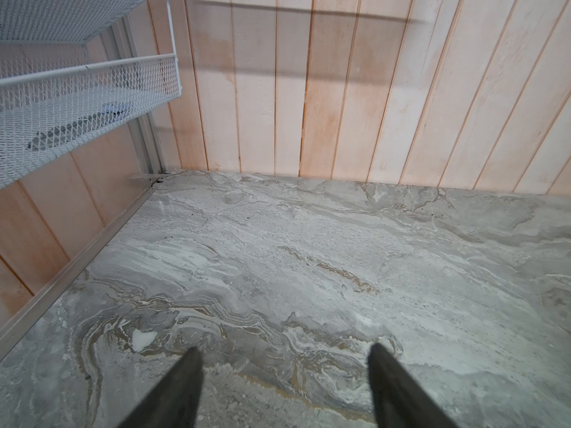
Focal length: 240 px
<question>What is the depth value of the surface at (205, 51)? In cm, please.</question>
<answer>It's 39.5 cm away.</answer>
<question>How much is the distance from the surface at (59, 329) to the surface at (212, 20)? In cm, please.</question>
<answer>I get 41.8 cm.</answer>
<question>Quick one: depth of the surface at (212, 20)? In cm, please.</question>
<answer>The camera is 37.4 cm from the surface at (212, 20).</answer>
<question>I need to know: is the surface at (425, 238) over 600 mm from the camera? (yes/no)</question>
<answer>no</answer>
